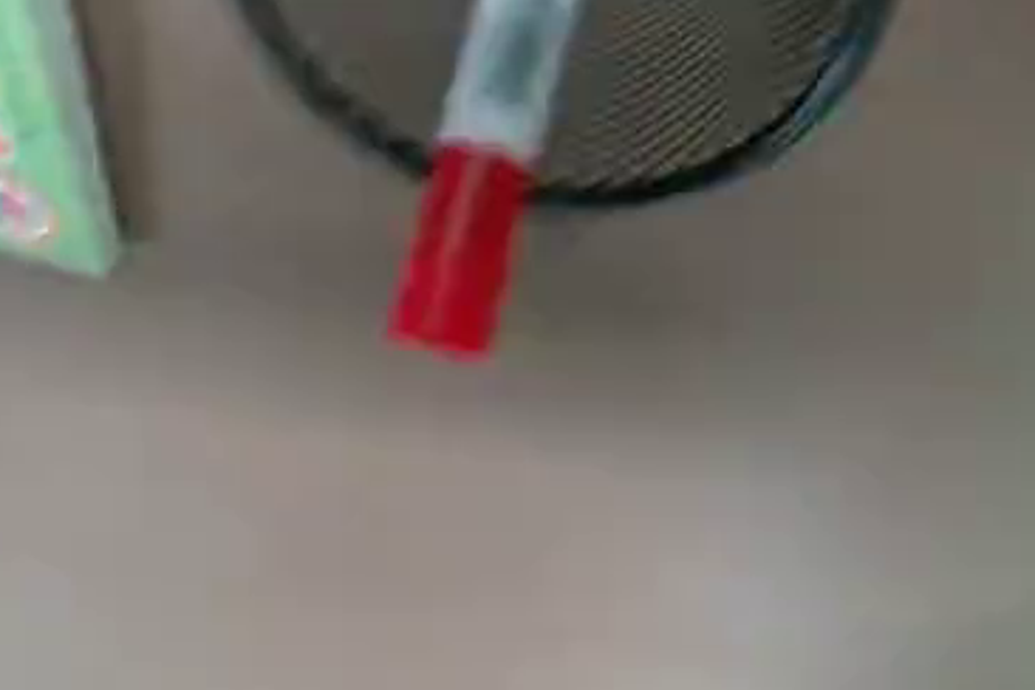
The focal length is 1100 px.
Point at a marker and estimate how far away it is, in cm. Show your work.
Location: (521, 18)
Opposite edges: (469, 12), (570, 41)
Span in pixels = √((570 − 469)² + (41 − 12)²) = 105 px
Physical span ≈ 1.9 cm
Distance = focal length × physical span / span in pixels = 1100 × 1.9 / 105 = 19.9 cm
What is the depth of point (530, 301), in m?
0.352
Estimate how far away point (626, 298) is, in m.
0.341
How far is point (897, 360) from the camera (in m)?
0.339
